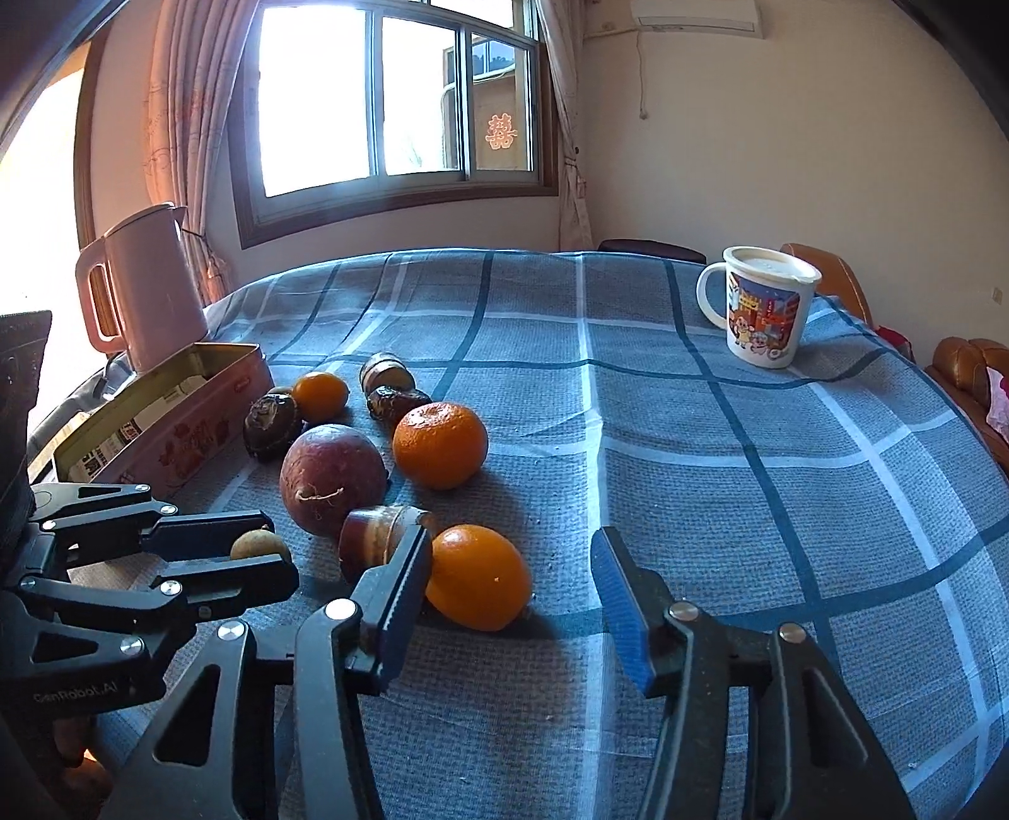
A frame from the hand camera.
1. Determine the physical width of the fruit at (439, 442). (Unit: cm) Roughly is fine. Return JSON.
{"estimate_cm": 5}
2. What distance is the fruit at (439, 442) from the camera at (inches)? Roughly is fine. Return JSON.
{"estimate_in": 7}
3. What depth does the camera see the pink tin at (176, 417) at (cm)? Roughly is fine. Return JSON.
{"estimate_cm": 19}
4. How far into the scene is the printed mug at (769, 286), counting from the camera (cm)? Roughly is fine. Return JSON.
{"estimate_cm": 25}
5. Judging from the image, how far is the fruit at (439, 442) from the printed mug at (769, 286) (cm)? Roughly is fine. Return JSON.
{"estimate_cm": 29}
